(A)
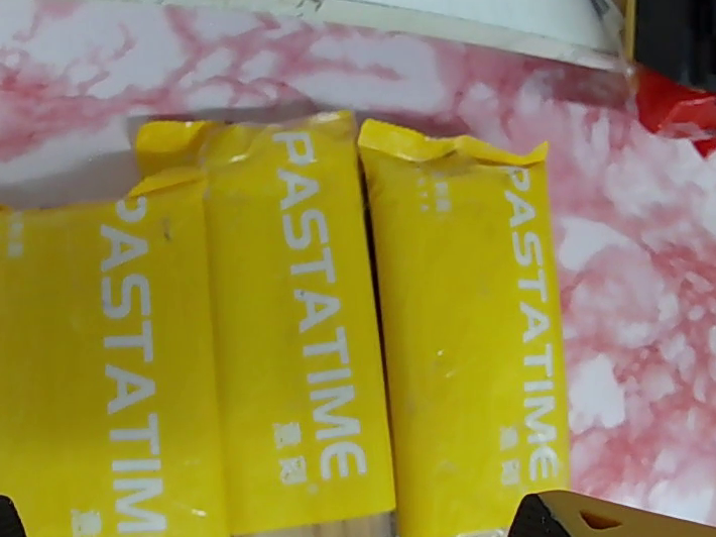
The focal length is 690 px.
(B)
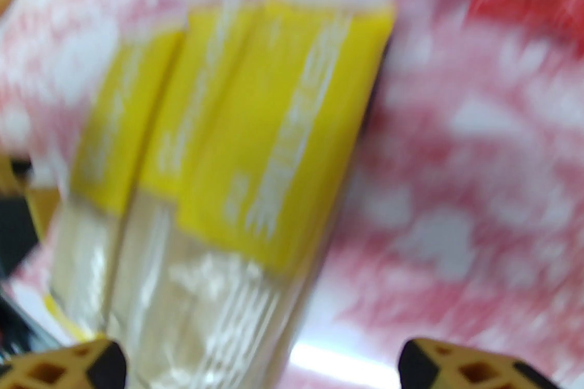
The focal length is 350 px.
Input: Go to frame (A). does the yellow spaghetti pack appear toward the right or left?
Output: Right
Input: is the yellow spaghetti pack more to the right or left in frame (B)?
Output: Left
